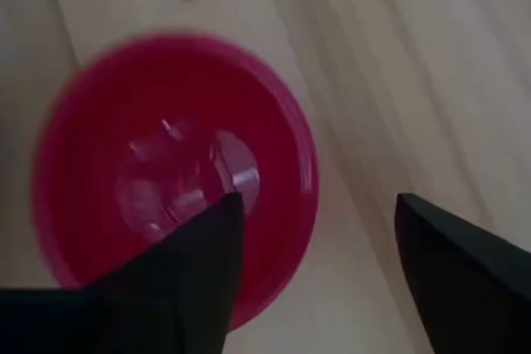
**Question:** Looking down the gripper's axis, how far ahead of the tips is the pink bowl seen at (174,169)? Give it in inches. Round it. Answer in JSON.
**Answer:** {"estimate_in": 3}

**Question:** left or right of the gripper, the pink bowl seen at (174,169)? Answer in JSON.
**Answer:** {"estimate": "left"}

